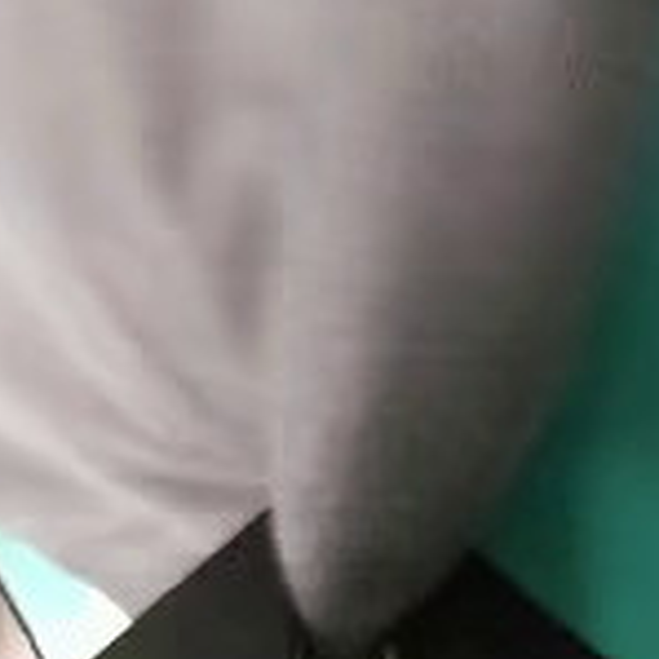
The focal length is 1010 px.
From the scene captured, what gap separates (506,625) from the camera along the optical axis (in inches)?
4.50

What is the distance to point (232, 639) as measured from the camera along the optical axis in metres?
0.11

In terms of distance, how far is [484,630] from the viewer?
0.373 feet

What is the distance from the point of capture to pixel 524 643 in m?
0.11
